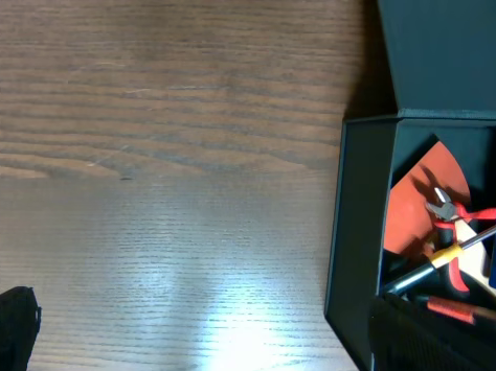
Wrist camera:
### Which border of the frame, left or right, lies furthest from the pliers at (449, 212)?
Left

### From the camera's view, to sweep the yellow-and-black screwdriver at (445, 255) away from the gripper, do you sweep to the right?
Yes

